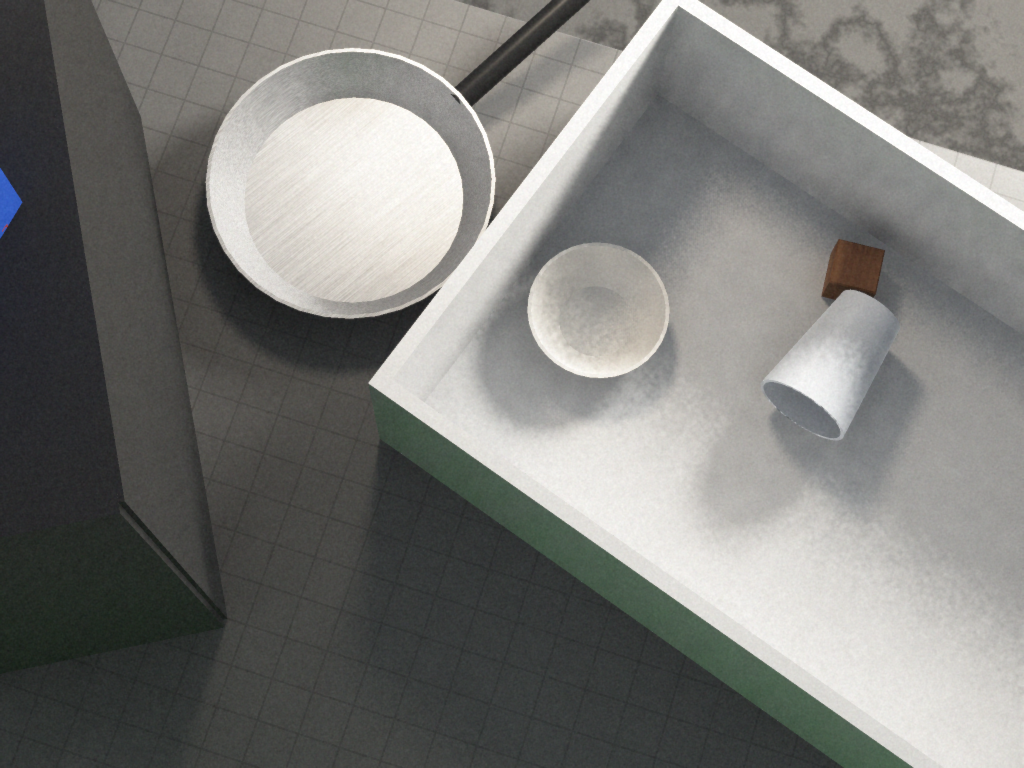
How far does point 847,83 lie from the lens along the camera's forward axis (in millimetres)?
2402

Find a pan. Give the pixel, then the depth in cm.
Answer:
[359, 175], 159.1 cm

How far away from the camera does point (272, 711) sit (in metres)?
1.473

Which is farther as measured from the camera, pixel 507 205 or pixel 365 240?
pixel 365 240

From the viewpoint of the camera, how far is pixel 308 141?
5.244 feet

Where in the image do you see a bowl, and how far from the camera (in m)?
[598, 310], 1.560 m

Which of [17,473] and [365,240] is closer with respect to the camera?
[17,473]

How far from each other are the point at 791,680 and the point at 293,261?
0.554m

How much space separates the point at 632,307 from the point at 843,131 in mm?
230

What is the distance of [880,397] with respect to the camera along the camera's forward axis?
1.549 metres

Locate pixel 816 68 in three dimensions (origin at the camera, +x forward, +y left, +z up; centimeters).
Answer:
(240.7, -39.3, 40.8)

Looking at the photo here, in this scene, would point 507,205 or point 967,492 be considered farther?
point 967,492

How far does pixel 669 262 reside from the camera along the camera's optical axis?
1577 mm

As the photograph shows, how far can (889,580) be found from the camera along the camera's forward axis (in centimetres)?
150.8

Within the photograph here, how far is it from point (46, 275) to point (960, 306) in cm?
81.0

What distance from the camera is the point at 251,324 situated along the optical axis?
5.111 feet

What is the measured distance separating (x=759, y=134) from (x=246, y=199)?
43.6 centimetres

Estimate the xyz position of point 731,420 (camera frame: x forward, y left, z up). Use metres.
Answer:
(1.541, -0.182, -0.030)

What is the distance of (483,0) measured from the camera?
7.952 feet
